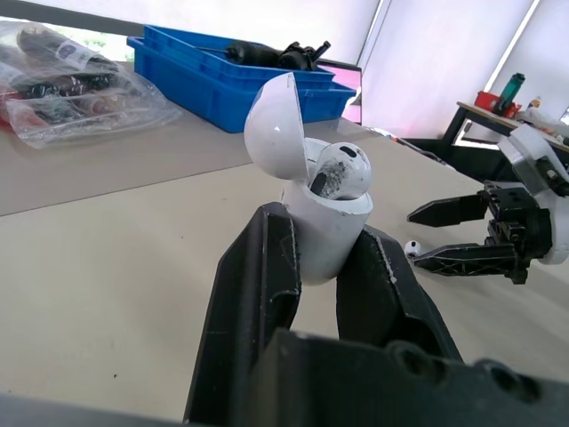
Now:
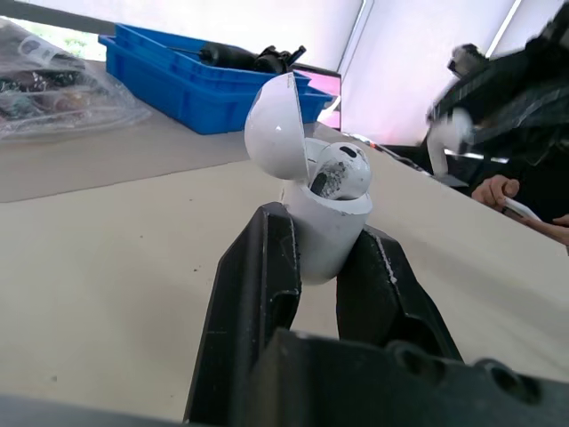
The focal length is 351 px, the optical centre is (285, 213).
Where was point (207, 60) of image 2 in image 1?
[233, 59]
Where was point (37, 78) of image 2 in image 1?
[75, 82]
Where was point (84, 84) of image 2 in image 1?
[118, 87]
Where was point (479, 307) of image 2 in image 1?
[518, 304]
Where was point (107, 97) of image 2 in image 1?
[140, 98]
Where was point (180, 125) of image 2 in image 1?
[209, 124]
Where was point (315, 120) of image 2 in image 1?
[339, 116]
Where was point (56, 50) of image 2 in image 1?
[91, 53]
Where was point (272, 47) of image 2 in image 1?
[296, 43]
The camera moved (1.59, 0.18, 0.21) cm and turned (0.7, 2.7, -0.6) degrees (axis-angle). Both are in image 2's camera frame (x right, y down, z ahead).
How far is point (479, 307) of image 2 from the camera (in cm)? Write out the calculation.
Same point in image 1: (518, 304)
Lens distortion: small
Without the rotation = (518, 304) rotated by (-0.7, -2.7, 0.6) degrees = (495, 308)
Parallax in x = 495 − 479 = 16 px
Pixels from centre = 495 − 285 = 210 px
Depth = (focal length × move right − pixels from centre × move ahead) ÷ parallax = (351 × 1.59 − 210 × 0.21) ÷ 16 = (558.09 − 44.1) ÷ 16 = 513.99 ÷ 16 = 32.1 cm
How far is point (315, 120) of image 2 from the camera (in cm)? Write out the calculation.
Same point in image 1: (339, 116)
Lens distortion: small
Without the rotation = (339, 116) rotated by (-0.7, -2.7, 0.6) degrees = (323, 122)
Parallax in x = 323 − 315 = 8 px, too small to triangulate
Estimated depth ≈ 71.2 cm
